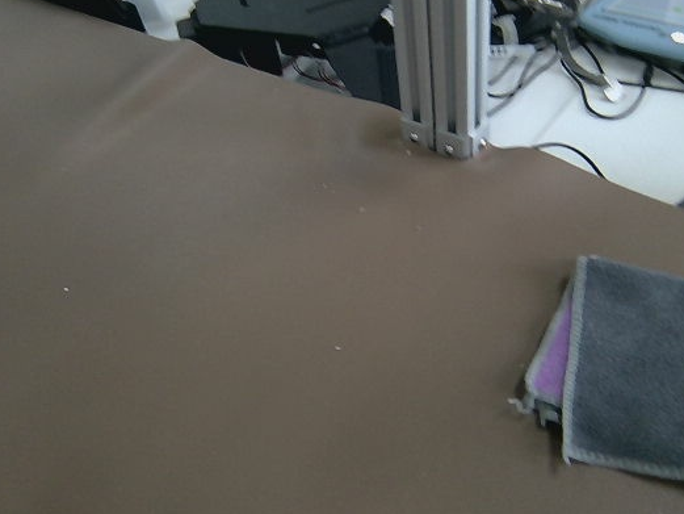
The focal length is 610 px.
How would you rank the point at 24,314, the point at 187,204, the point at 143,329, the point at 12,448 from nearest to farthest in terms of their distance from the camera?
the point at 12,448 < the point at 143,329 < the point at 24,314 < the point at 187,204

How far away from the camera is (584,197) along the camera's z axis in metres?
0.44

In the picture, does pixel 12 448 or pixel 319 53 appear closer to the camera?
pixel 12 448

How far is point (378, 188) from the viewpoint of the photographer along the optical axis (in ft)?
1.59

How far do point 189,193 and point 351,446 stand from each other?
0.27m

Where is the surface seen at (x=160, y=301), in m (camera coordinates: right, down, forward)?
(-0.135, 0.033, 0.449)

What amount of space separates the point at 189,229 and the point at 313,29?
271mm

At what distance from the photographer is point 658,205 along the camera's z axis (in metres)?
0.43

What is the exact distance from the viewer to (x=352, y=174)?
0.50m

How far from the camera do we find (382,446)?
35.0cm

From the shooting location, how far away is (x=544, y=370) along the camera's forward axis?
35.7cm

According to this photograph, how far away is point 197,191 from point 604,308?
0.33 meters

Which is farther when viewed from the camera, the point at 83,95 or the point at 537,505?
the point at 83,95

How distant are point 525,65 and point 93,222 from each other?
1.714 feet

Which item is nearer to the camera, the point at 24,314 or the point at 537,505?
the point at 537,505

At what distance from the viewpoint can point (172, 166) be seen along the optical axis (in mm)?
553

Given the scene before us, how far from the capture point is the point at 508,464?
0.33m

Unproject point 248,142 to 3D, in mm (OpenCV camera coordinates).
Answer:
(-86, -106, 557)

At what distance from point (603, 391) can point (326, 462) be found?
160mm

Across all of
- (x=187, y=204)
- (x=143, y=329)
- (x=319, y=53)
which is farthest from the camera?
(x=319, y=53)

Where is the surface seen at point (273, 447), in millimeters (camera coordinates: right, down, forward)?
(-40, 113, 361)

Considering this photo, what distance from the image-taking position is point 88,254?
1.629ft

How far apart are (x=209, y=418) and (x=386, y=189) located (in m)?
0.22
